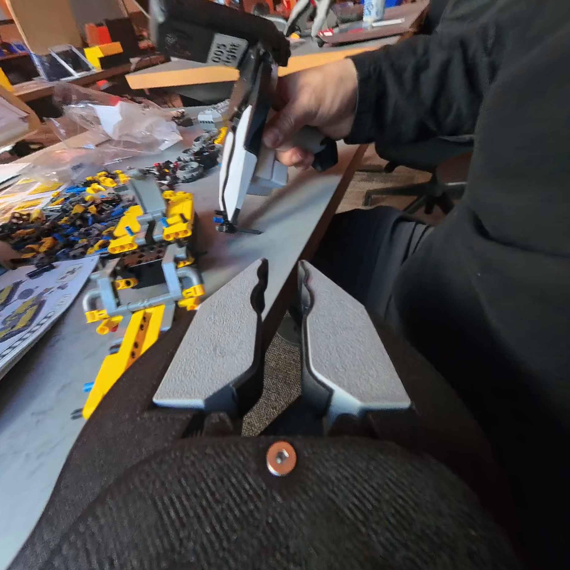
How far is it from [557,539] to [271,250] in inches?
8.72

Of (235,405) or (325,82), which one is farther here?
(325,82)

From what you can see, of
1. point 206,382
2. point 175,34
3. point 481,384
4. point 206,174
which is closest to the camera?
point 206,382

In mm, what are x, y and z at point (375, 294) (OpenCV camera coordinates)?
(109, 11, 299)

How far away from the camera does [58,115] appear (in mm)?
1462

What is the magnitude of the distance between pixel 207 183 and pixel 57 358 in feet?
0.879

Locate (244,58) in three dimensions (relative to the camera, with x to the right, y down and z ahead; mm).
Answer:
(-40, -223, 244)

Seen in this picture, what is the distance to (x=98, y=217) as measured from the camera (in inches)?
12.57

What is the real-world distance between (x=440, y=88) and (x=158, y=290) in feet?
1.095

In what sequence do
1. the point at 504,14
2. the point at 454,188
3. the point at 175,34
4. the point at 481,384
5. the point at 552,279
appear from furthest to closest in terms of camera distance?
the point at 454,188 > the point at 504,14 > the point at 175,34 > the point at 481,384 > the point at 552,279

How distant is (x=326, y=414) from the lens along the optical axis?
0.238 ft

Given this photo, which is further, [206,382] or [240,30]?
[240,30]

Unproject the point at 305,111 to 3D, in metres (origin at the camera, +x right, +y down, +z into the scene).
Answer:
(0.019, -0.163, 0.233)

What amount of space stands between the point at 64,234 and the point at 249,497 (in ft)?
1.237

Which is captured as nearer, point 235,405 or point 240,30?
point 235,405

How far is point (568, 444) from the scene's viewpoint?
89 millimetres

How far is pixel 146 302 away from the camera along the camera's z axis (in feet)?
0.599

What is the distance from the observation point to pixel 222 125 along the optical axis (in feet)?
1.632

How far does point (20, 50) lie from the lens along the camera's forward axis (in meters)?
3.688

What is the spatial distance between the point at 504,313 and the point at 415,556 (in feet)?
0.401

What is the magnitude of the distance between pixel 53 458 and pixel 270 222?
0.237 metres

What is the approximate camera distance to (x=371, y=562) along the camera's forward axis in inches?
1.50

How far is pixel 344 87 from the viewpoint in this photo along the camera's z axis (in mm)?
234
